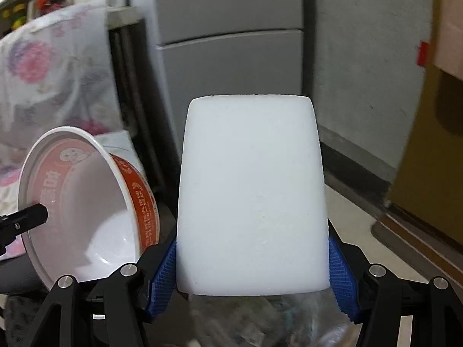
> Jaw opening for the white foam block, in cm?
6.6 centimeters.
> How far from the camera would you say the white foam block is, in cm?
9.9 centimeters.
